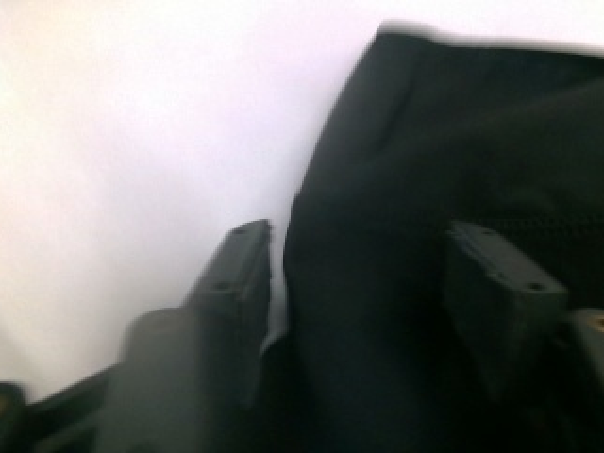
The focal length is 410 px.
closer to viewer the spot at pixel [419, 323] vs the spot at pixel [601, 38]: the spot at pixel [419, 323]
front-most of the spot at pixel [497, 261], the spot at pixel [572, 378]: the spot at pixel [572, 378]
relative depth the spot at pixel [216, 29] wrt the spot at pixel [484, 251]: 11.0 centimeters
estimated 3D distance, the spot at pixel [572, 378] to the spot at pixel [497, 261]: 2.6 centimeters
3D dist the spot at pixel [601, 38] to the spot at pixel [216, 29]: 19.7 centimeters
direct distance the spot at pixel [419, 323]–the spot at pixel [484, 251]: 3.7 centimeters
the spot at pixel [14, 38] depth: 18.9 centimeters
